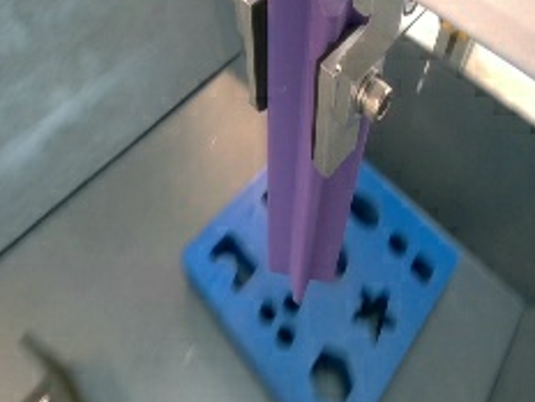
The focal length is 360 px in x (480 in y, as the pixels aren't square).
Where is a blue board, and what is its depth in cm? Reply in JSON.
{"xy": [328, 361], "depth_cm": 38.6}
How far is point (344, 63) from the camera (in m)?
0.107
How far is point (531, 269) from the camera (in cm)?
41.5
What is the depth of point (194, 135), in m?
0.546
